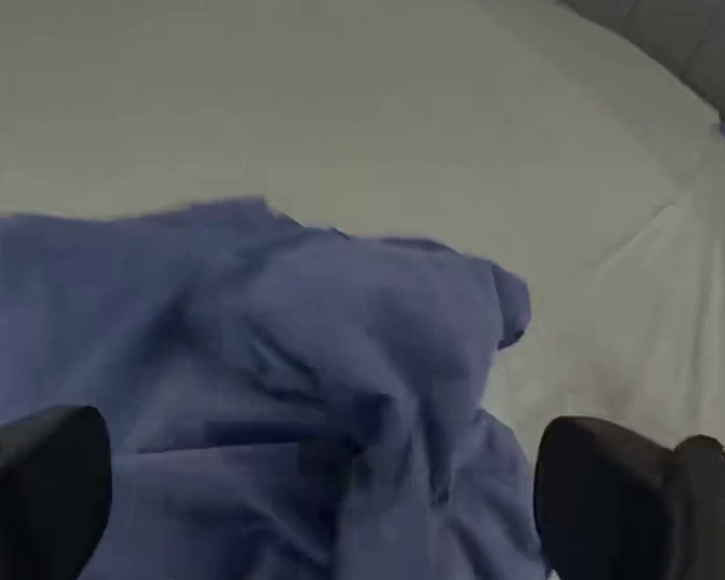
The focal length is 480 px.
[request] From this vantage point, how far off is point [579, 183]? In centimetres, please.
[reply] roughly 42.8 centimetres
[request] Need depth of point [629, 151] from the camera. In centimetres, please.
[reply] roughly 50.2 centimetres
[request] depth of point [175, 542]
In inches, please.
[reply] roughly 6.3 inches
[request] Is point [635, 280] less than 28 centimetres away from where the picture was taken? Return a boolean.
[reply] false
